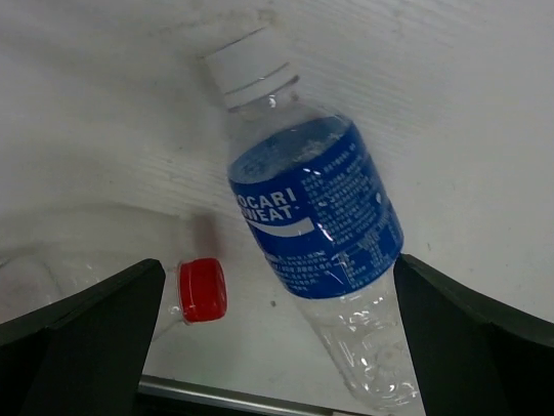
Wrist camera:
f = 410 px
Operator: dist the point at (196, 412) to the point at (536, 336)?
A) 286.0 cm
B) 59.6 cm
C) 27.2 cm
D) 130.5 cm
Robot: C
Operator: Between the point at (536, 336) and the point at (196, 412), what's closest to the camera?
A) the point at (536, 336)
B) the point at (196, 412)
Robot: A
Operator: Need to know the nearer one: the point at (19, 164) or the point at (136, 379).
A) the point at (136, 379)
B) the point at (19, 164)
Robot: A
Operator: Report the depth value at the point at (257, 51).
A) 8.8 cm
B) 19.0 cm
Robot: B
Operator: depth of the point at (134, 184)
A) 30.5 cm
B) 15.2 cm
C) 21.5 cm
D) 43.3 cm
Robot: C
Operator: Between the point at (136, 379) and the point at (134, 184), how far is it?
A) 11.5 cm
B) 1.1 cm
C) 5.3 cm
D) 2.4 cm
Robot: A
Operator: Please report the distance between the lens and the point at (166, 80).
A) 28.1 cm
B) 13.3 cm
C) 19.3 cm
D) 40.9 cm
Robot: C
